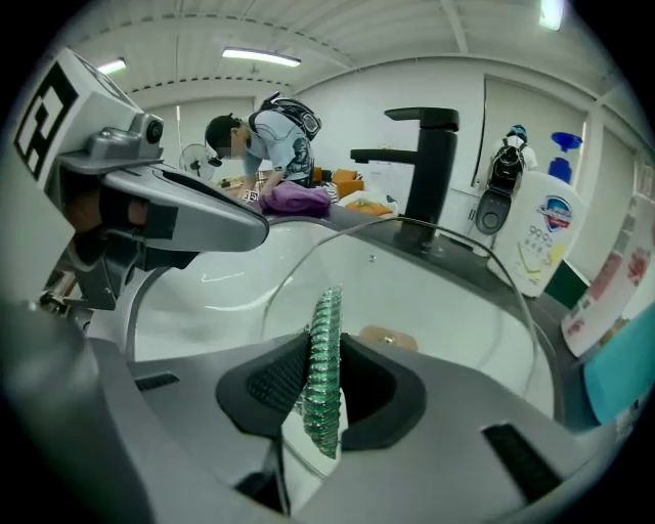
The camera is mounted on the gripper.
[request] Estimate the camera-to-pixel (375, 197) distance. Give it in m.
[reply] The depth is 2.15 meters.
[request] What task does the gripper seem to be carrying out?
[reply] It seems to be holding a shiny green ridged object over a white basin, perhaps to wash it or put it down.
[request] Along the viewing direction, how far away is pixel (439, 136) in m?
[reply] Its depth is about 0.13 meters.
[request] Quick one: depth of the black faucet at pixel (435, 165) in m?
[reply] 0.15 meters, roughly.
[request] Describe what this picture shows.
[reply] A wrist or hand-held camera looks past dark gripper fingers holding a shiny green ridged object over a white sink, with bottles on the right and people in the background of a white room.
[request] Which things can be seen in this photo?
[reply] In view are a gripper, a shiny green ridged object, a white basin, a black faucet, a white bottle with a blue pump, other containers, a purple item, a fan, people and ceiling lights.
